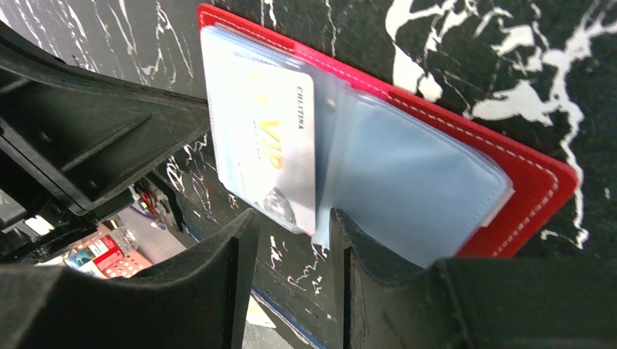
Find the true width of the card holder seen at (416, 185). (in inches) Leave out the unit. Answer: 5.0
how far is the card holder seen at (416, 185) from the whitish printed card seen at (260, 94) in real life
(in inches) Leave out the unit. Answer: 2.9
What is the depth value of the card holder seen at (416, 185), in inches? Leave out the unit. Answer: 4.3
